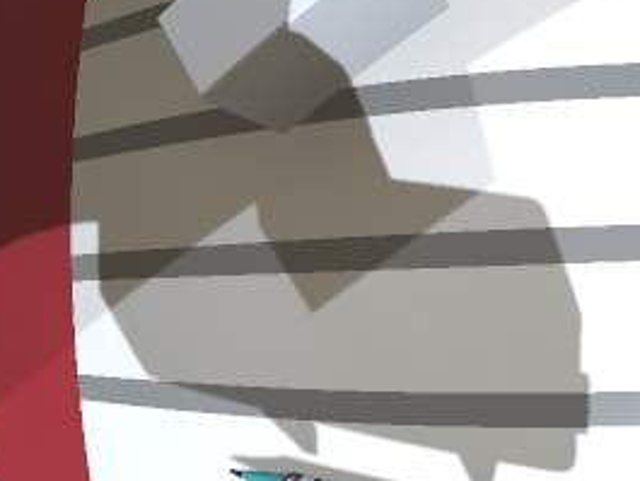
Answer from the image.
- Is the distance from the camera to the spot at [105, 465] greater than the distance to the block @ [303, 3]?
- Yes
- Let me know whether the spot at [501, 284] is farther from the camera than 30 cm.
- No
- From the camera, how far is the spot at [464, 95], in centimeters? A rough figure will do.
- 16 cm
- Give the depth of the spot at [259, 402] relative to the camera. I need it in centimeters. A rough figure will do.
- 18 cm
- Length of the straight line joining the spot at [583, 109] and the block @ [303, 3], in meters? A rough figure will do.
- 0.07 m
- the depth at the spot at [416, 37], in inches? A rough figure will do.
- 6 in
